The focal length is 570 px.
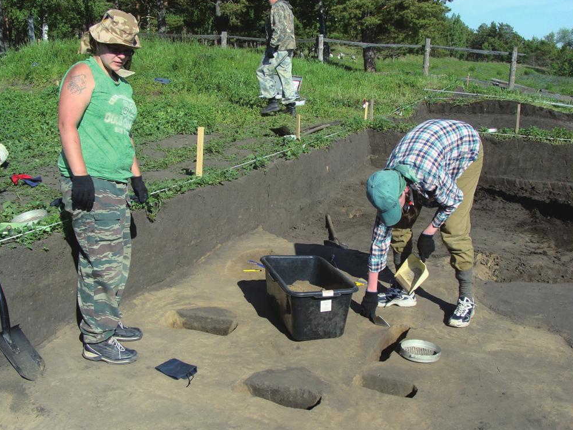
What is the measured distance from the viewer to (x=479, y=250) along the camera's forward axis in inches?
301

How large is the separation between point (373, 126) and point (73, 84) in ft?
26.5

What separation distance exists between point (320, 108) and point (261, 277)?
6.31 metres

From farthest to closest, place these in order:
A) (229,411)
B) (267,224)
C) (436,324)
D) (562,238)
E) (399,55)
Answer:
(399,55) > (562,238) > (267,224) > (436,324) > (229,411)

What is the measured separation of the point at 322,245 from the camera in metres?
7.20

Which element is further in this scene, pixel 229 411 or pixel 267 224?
pixel 267 224

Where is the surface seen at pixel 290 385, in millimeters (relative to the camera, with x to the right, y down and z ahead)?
(27, 1123, 3798)

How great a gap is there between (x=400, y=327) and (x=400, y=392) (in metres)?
0.95

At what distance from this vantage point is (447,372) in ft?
14.1

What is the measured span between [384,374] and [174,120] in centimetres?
628

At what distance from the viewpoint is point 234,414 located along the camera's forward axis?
3.51 meters

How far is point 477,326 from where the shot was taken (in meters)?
5.10

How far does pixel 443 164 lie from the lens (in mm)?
4530

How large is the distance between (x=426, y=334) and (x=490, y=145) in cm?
688

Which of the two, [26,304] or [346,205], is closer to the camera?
[26,304]

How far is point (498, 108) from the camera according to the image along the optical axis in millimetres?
13743

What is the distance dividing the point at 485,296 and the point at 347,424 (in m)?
2.91

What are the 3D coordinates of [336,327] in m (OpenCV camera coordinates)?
(0.39, 0.88, 4.53)

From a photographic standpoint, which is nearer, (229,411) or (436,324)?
(229,411)

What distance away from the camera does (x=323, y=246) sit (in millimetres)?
7089

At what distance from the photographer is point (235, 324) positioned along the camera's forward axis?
15.3ft

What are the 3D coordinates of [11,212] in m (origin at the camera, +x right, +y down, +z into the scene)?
(-2.29, -0.02, 4.79)

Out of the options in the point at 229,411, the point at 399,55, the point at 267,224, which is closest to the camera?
the point at 229,411
